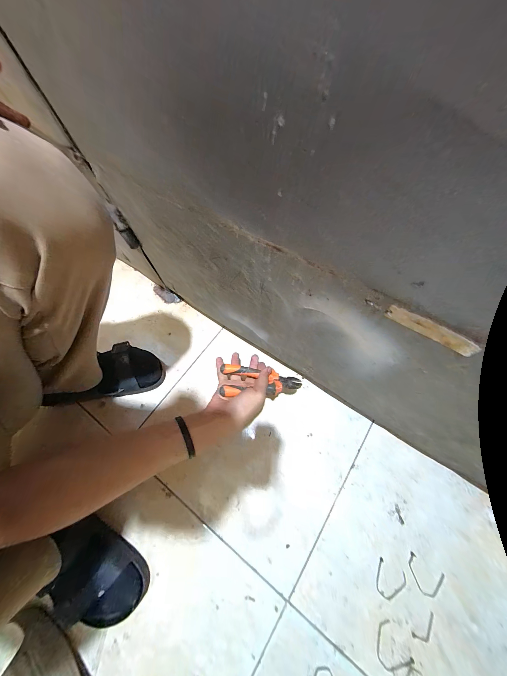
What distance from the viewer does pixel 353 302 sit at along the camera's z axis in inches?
8.87

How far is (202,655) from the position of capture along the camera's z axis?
1.195ft

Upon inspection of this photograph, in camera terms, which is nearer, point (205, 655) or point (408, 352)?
point (408, 352)

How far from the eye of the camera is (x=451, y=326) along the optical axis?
0.182 m

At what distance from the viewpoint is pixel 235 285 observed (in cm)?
33.9

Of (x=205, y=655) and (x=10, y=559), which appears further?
(x=205, y=655)

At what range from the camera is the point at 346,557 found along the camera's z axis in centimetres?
40.9

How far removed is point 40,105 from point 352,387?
56.5 centimetres

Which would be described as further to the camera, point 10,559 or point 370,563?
point 370,563

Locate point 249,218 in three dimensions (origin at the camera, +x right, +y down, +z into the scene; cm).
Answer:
(-0.4, -11.3, 21.2)

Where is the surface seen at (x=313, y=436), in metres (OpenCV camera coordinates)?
(0.125, 0.202, 0.479)

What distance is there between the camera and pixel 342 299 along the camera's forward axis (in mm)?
230

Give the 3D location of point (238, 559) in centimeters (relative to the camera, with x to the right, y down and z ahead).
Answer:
(-2.6, 38.6, 40.6)

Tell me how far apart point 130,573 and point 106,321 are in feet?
1.681

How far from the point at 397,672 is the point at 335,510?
21.3 cm

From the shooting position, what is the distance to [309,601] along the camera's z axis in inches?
15.22

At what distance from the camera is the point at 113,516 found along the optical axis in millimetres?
421

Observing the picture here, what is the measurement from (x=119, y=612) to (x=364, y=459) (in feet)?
1.585

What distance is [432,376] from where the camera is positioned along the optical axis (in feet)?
0.816

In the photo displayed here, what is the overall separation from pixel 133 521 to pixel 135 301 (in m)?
0.486

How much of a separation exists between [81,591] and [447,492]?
0.640 metres

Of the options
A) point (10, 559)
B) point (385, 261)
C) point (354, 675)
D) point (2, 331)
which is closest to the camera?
point (385, 261)

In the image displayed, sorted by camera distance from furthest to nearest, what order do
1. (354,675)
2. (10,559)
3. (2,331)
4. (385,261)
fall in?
1. (354,675)
2. (10,559)
3. (2,331)
4. (385,261)
